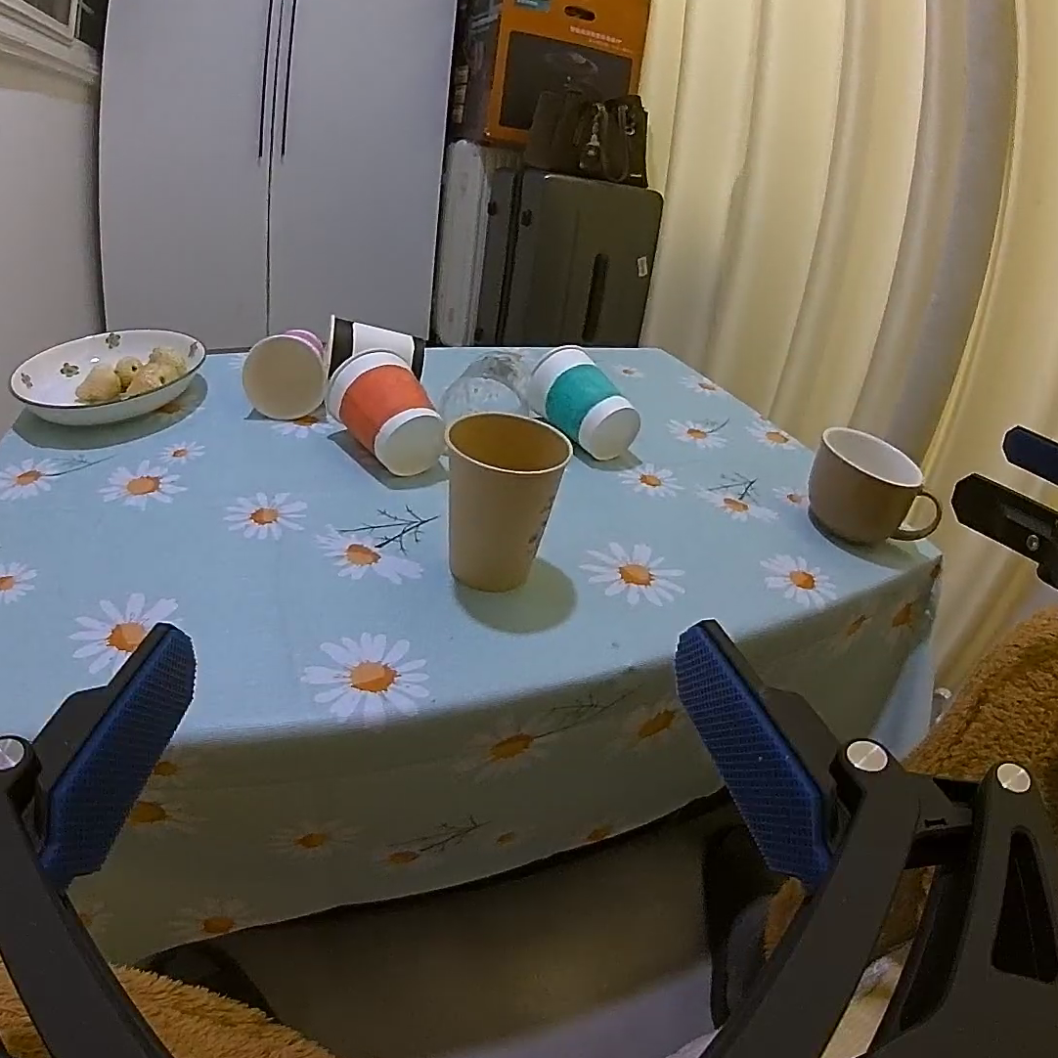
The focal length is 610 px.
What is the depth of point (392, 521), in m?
0.41
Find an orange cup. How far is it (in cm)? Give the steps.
Location: (378, 401)
Edge pixels: (359, 442), (419, 383)
Span in pixels = sqrt((419 - 359)**2 + (442 - 383)**2) = 84 px
True span ~ 6.4 cm
Depth = focal length * true span / span in pixels = 610 * 6.4 / 84 = 46.5 cm
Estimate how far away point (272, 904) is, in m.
0.32
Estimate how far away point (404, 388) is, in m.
0.46
